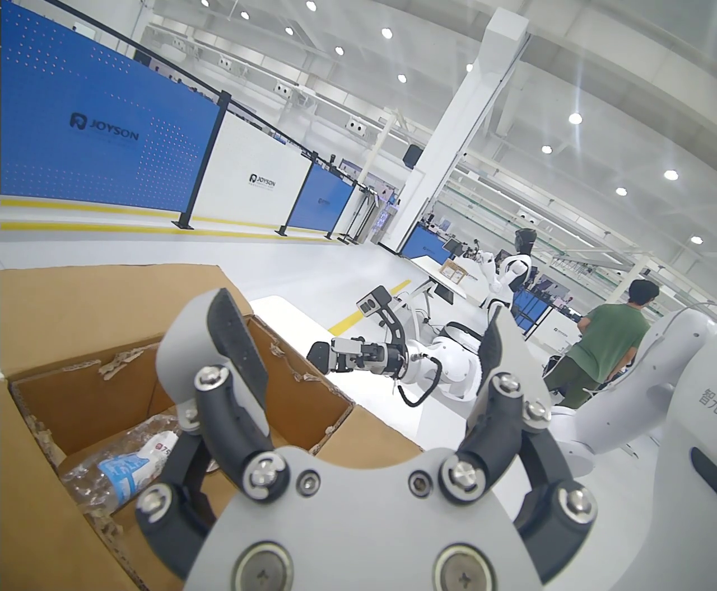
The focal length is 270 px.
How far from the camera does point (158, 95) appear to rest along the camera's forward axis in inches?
63.62

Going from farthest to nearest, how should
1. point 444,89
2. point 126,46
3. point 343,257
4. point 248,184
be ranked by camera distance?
1. point 444,89
2. point 343,257
3. point 248,184
4. point 126,46

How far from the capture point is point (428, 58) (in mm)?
6730

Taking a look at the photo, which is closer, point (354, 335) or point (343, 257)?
point (354, 335)

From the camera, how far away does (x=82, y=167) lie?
149.8 cm

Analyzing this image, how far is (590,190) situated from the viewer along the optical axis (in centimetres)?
739.2

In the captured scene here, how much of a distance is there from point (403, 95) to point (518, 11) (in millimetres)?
3266

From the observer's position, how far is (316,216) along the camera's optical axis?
4.119m

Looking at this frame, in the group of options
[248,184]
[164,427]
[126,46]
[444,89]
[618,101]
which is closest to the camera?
[164,427]

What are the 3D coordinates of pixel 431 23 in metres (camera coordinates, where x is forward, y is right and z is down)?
(6.108, 1.591, -6.669)

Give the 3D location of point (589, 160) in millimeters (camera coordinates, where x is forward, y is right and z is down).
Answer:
(6914, 6119, -3696)

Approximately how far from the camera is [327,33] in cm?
698.2

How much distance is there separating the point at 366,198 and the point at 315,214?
156.0 cm

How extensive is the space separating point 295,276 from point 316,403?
8.295 ft

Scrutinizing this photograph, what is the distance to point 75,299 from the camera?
0.281 m

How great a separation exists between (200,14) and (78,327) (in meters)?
10.576

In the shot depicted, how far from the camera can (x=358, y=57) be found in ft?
23.933

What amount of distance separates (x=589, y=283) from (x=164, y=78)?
33.972 feet

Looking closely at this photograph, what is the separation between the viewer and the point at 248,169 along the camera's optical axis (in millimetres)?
2556

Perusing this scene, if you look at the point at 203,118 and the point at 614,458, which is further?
the point at 614,458

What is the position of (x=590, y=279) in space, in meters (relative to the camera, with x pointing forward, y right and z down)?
(7.898, 6.853, -0.497)

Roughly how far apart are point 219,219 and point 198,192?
39.6 centimetres

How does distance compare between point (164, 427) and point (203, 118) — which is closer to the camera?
point (164, 427)
